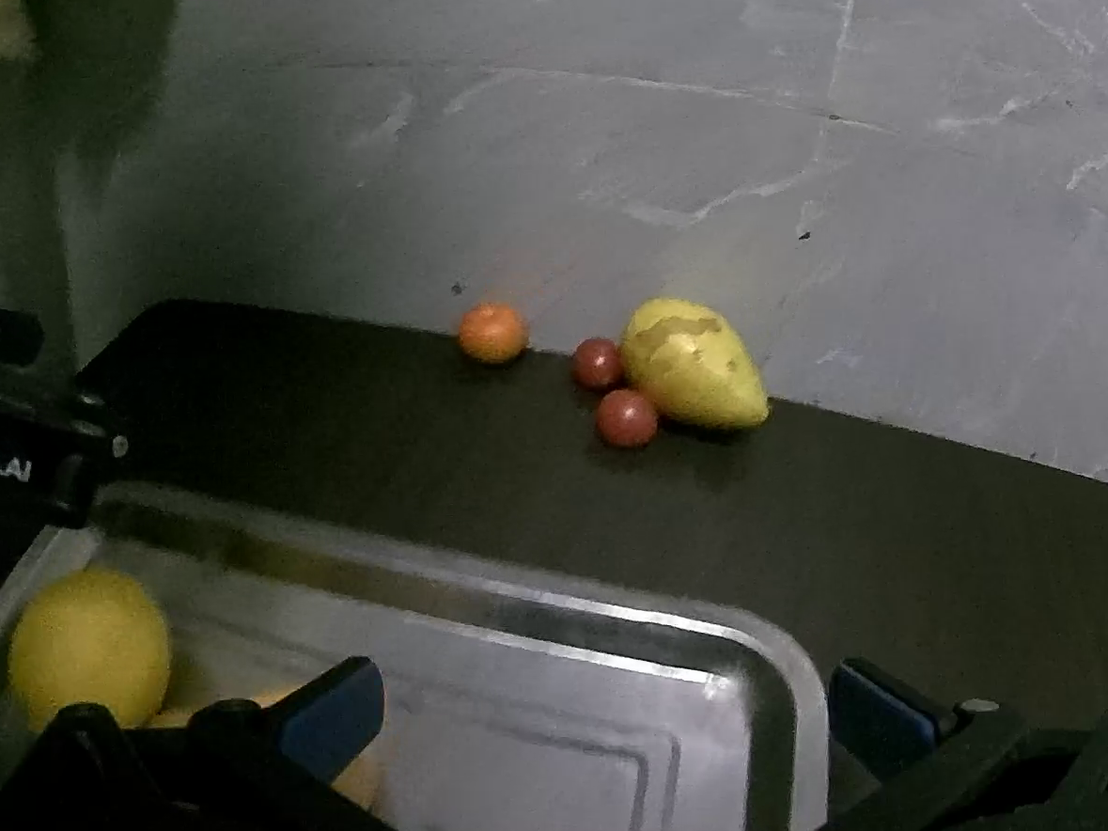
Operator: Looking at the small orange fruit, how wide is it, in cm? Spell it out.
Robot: Three centimetres
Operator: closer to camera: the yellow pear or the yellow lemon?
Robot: The yellow lemon
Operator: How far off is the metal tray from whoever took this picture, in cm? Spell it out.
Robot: Twenty-one centimetres
